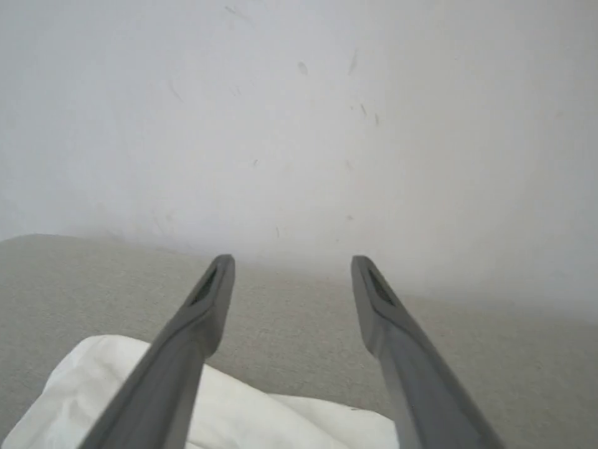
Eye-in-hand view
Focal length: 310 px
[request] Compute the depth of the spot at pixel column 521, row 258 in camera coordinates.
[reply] 0.437 meters
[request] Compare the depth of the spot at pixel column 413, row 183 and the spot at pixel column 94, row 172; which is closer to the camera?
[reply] the spot at pixel column 413, row 183
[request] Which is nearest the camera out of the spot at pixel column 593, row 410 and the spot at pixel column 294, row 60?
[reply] the spot at pixel column 593, row 410
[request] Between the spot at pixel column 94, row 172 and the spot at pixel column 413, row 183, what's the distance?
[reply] 0.587 meters
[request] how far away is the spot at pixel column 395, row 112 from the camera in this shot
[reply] 0.378 meters
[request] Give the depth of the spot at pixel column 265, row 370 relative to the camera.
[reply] 0.300 meters
